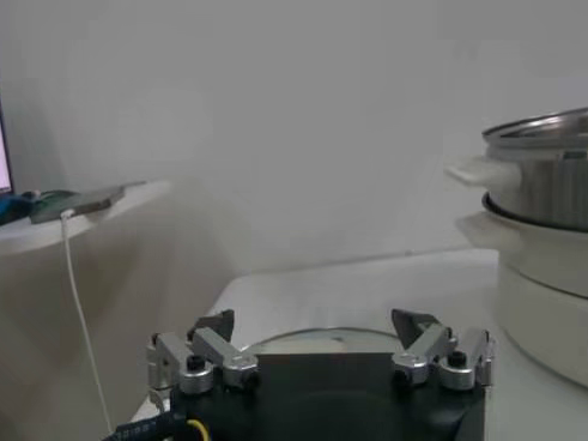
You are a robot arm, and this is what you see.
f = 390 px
[INFO] the surface at (448, 41) camera distance: 25 inches.
[INFO] the surface at (202, 206) depth from viewpoint: 30 inches.
[INFO] estimated 3D distance, the surface at (10, 205) to the surface at (576, 124): 27 inches.
[INFO] dist the surface at (202, 206) to the surface at (448, 41): 20 inches.
[INFO] estimated depth of the surface at (240, 94): 27 inches.
[INFO] depth to the surface at (10, 205): 18 inches.
